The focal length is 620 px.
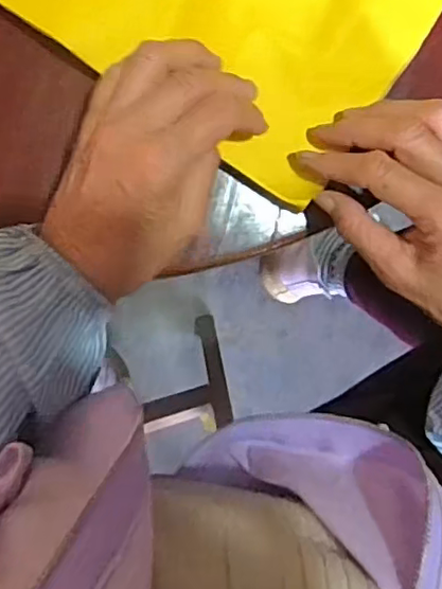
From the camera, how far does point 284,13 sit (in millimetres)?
351

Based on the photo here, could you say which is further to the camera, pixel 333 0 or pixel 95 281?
pixel 333 0

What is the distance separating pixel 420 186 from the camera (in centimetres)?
31.0

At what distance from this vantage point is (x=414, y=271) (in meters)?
0.340

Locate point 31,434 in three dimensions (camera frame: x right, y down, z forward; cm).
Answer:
(-9.0, 6.4, 32.1)

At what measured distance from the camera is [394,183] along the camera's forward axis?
1.034 feet

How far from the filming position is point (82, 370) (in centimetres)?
32.8

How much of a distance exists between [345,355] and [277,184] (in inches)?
22.23

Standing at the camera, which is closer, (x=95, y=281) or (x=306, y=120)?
(x=95, y=281)

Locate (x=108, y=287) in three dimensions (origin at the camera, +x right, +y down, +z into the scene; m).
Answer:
(-0.055, -0.005, 0.317)

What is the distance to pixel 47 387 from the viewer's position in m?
0.305

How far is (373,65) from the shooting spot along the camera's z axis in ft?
1.189

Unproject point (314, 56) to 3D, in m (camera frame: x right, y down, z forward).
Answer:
(0.057, -0.144, 0.355)

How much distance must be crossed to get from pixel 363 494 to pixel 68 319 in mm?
153

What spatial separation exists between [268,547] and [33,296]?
145 millimetres

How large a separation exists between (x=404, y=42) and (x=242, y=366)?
61.4 centimetres

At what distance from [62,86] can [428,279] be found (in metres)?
0.242

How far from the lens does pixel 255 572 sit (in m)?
0.246

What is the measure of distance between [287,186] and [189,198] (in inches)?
3.11

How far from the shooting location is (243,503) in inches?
10.95
